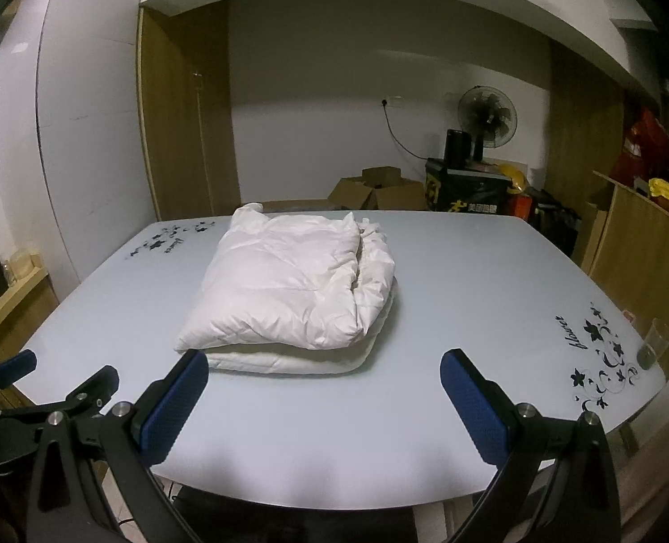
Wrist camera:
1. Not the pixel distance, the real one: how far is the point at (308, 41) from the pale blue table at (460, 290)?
About 1887 mm, straight-line.
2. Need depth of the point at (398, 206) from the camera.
Looks like 1539 mm.
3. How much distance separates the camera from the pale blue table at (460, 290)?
About 496 mm from the camera.
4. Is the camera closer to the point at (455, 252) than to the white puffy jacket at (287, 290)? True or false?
false
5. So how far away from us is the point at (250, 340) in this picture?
About 298 mm.
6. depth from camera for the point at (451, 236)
It's about 712 mm away.
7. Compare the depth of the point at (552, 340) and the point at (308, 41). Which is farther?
I think the point at (308, 41).
